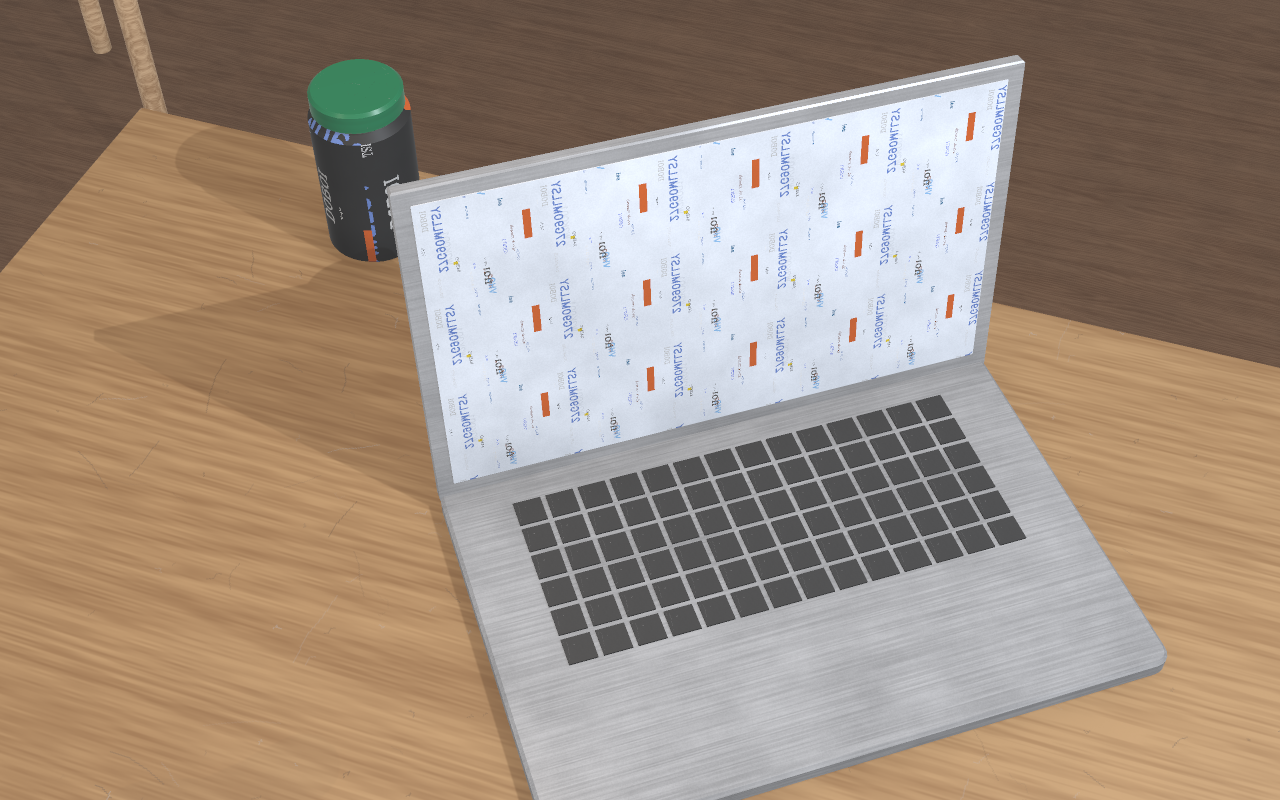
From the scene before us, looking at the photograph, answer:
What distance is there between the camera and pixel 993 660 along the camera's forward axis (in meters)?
0.853

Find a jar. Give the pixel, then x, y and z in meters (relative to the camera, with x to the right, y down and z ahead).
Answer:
[361,153], at (-0.168, -0.149, 0.992)

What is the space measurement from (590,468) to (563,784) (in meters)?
0.200

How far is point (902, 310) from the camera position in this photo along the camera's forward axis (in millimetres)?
944

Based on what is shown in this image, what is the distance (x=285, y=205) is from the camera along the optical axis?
3.621 feet

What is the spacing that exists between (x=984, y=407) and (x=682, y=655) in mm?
250

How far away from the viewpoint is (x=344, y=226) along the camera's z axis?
3.416ft

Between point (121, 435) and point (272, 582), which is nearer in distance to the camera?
point (272, 582)

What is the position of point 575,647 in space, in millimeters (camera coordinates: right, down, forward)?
(-34, 129, 856)

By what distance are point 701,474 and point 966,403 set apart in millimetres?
168

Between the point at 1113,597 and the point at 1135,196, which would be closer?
the point at 1113,597

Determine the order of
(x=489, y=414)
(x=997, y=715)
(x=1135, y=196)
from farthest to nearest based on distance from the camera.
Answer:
(x=1135, y=196) > (x=489, y=414) > (x=997, y=715)

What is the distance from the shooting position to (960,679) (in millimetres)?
845

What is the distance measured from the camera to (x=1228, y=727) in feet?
2.757

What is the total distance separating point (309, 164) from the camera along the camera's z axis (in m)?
1.132

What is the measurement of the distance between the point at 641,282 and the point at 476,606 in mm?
194

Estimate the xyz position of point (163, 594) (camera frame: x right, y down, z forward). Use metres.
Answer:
(-0.260, 0.106, 0.894)

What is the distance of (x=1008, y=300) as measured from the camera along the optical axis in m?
2.134
